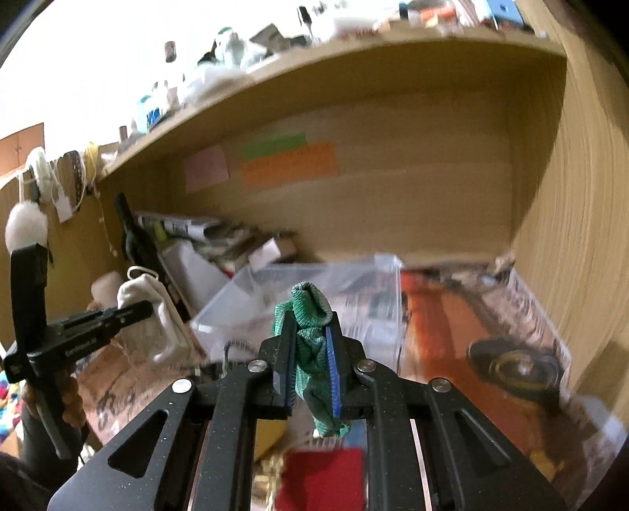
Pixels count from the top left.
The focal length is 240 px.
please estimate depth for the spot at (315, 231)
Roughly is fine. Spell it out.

forty-eight centimetres

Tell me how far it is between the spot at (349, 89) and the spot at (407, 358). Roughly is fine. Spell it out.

thirty-six centimetres

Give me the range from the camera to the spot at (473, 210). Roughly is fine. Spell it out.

thirty-four centimetres

